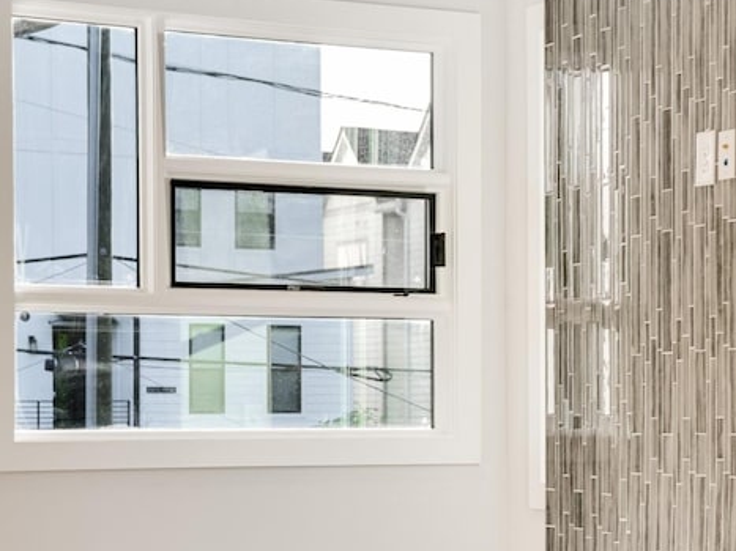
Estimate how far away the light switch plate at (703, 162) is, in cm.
418.8
